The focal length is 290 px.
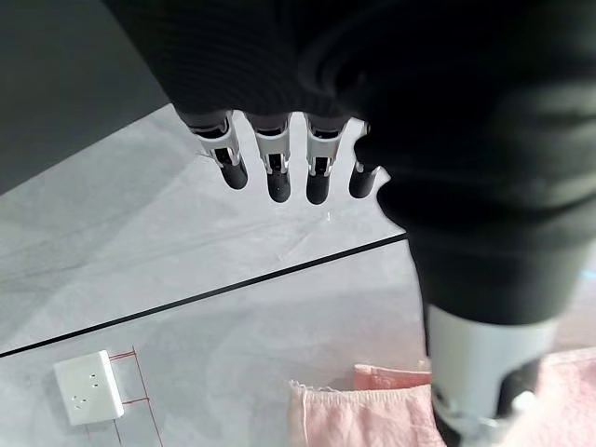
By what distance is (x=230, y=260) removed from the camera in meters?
0.324

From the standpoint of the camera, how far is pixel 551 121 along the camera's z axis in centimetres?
4.4

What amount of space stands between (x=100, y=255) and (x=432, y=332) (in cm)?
40.2

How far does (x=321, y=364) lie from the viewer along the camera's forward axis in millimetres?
301

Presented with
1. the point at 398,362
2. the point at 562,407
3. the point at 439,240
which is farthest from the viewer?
the point at 398,362

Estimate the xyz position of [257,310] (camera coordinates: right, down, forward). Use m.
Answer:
(-0.051, 0.075, 0.316)

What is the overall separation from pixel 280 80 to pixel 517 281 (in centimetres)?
6.7

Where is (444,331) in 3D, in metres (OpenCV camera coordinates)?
(0.038, 0.024, 0.079)

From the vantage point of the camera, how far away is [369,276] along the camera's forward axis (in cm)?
29.3

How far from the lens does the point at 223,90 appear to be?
7.4 cm

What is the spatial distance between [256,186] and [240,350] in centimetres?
18.1

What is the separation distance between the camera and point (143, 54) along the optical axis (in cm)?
6.9

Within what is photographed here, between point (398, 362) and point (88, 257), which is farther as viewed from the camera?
point (88, 257)

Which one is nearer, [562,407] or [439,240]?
[439,240]

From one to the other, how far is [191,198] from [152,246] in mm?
76

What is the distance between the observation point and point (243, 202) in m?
0.321

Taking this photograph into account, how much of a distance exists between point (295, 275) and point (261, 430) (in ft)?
0.566

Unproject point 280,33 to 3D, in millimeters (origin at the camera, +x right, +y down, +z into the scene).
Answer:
(-4, -39, 54)

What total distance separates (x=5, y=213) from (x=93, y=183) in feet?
0.503

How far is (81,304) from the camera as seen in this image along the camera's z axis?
0.368 meters

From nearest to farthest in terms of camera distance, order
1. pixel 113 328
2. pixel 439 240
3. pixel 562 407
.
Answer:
pixel 439 240, pixel 562 407, pixel 113 328

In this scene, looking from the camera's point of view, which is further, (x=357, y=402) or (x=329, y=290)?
(x=329, y=290)

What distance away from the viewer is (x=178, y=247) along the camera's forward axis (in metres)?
0.338
